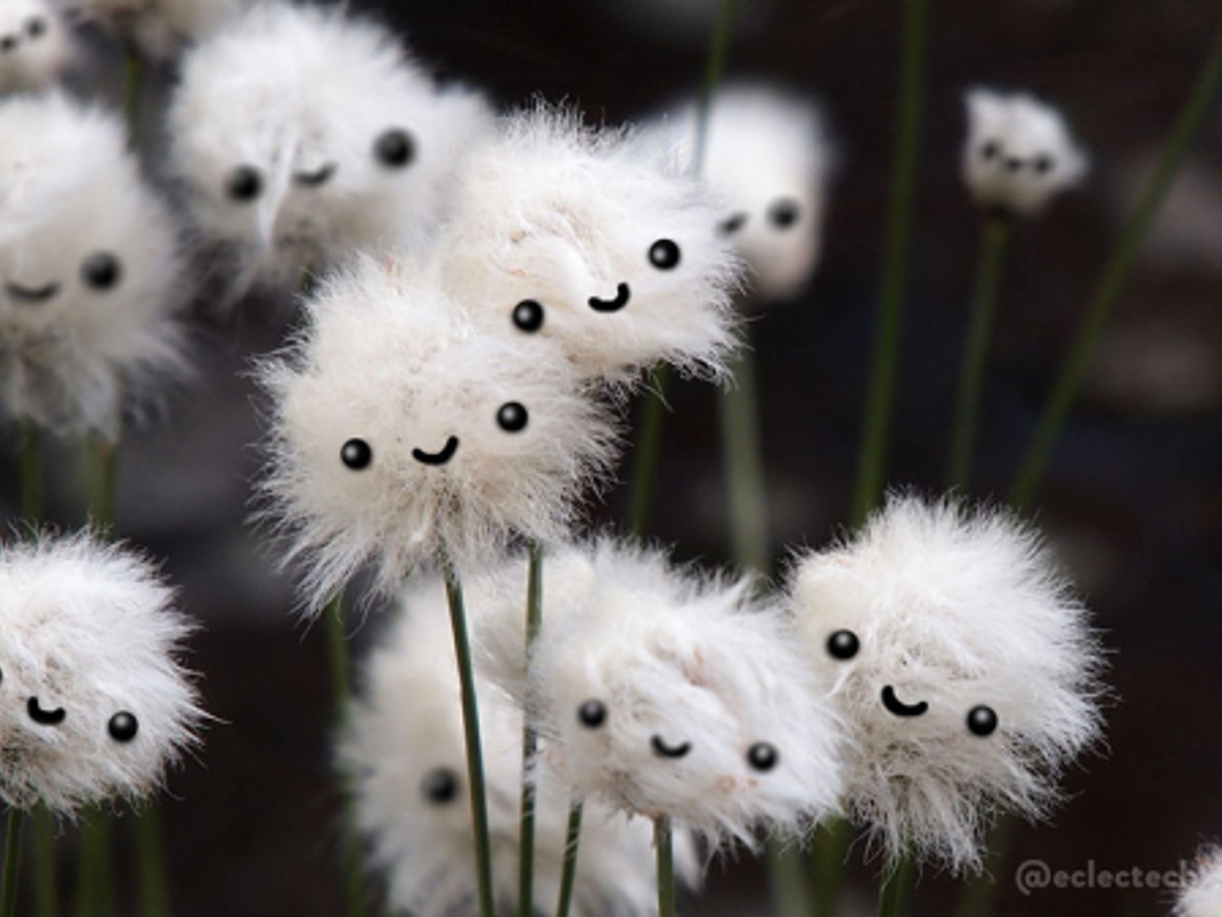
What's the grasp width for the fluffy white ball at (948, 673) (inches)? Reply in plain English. The width of the fluffy white ball at (948, 673) is 1.6 in.
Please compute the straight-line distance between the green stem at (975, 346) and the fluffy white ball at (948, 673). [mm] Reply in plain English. The distance from the green stem at (975, 346) to the fluffy white ball at (948, 673) is 147 mm.
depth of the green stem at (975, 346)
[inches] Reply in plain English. The green stem at (975, 346) appears at a camera distance of 15.8 in.
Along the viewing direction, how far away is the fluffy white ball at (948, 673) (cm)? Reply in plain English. The distance between the lens and the fluffy white ball at (948, 673) is 26.3 cm.
